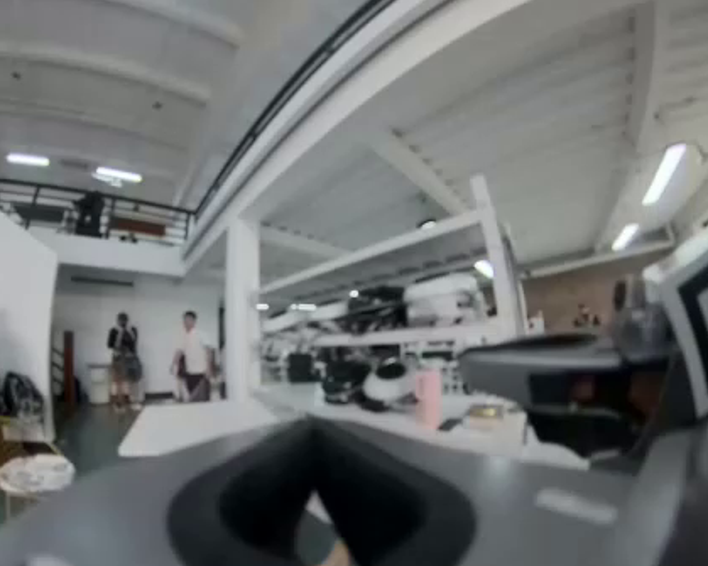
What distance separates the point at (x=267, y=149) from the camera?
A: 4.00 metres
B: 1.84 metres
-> B
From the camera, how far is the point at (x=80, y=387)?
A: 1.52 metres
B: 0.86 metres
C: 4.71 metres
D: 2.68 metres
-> D
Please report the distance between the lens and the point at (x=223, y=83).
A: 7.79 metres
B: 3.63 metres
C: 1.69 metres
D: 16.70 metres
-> B
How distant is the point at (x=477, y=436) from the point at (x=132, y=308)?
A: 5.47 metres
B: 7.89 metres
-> A
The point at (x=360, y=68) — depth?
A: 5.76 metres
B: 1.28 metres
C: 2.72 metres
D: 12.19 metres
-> B
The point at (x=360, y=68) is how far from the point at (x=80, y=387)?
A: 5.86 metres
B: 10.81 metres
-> A
